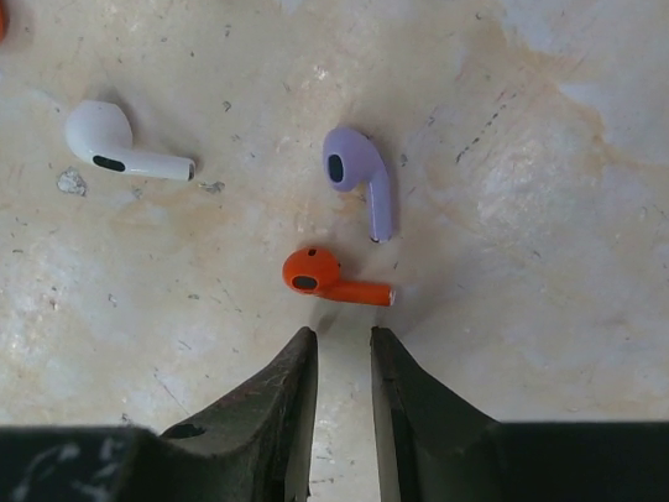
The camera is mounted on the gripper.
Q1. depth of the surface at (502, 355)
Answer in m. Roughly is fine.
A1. approximately 0.14 m

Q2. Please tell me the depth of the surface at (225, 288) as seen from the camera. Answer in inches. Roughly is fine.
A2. approximately 6 in

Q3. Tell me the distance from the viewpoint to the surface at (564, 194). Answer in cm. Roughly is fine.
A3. approximately 12 cm

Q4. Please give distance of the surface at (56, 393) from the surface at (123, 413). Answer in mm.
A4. approximately 26 mm

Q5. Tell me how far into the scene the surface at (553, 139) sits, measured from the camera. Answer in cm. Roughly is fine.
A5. approximately 12 cm

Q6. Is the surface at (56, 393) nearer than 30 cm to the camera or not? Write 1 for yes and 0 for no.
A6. 1

